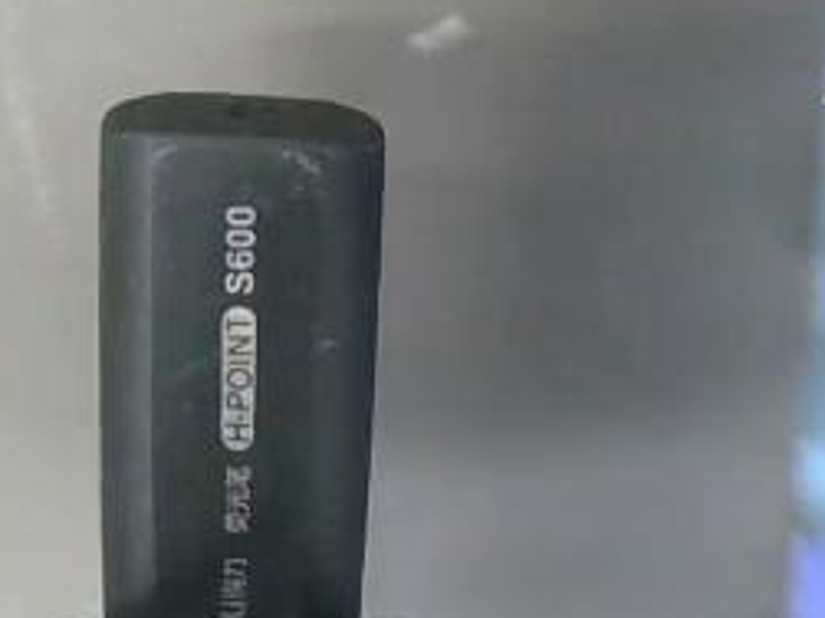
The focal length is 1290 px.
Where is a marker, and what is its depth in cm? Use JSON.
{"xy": [241, 202], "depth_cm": 11.0}
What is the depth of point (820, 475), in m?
0.19
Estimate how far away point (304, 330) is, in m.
0.12
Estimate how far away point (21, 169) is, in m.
0.17
